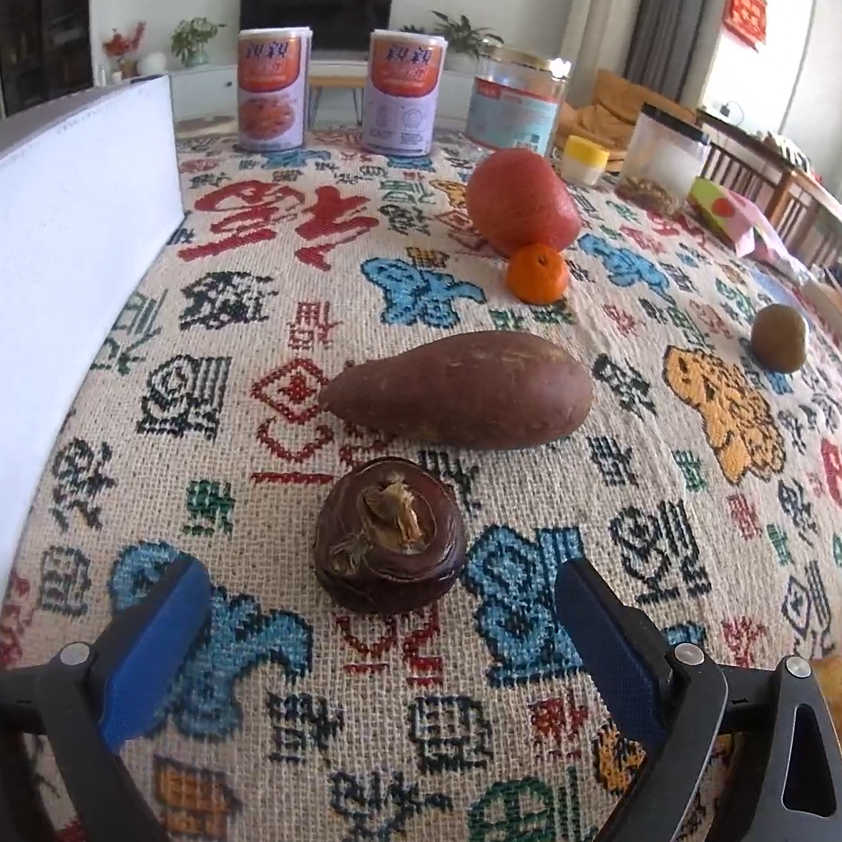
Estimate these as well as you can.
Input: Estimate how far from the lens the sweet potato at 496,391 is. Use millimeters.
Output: 129mm
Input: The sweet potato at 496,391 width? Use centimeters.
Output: 3.5cm
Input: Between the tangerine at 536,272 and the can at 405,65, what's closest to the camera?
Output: the tangerine
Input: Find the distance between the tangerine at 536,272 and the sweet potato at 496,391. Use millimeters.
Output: 106mm
